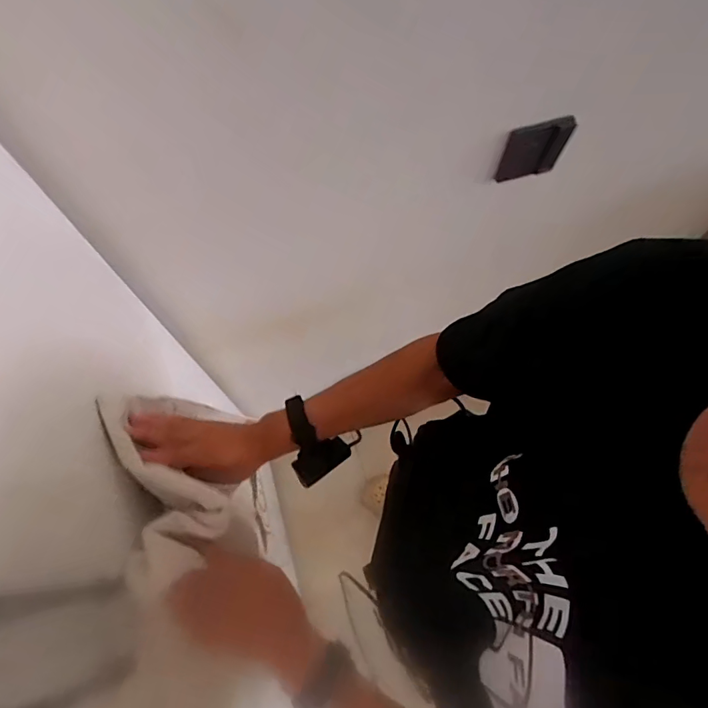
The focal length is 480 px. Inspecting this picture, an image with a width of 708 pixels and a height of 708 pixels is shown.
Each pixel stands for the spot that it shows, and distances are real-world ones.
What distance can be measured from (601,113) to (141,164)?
1.936 feet

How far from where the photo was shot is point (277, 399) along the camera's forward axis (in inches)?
38.72

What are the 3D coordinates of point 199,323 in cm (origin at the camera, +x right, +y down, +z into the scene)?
(-27.7, -5.5, 85.1)

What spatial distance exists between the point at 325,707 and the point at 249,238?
58.9 centimetres

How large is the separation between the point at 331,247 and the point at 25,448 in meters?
0.453

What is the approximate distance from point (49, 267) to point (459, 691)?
0.649 metres

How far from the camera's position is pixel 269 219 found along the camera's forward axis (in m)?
0.691

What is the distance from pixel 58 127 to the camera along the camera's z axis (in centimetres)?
54.4

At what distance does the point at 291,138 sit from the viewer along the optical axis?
1.843 feet

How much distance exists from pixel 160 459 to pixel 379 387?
0.806ft

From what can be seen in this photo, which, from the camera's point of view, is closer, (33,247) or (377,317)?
(33,247)

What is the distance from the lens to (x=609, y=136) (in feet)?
2.120

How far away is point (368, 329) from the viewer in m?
0.852

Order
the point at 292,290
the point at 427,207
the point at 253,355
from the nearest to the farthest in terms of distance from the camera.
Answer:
1. the point at 427,207
2. the point at 292,290
3. the point at 253,355

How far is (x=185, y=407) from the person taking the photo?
0.584 m

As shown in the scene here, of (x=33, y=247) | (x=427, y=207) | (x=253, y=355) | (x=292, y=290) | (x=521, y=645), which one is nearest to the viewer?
(x=521, y=645)

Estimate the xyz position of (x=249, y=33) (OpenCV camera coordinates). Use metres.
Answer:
(-0.092, -0.281, 0.417)

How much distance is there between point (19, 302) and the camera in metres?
0.435

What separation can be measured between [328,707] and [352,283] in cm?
54.9

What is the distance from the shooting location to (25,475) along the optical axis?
441mm

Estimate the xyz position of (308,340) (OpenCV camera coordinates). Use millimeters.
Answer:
(-85, -25, 882)

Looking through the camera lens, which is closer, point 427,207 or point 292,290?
point 427,207

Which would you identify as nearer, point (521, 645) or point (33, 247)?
point (521, 645)
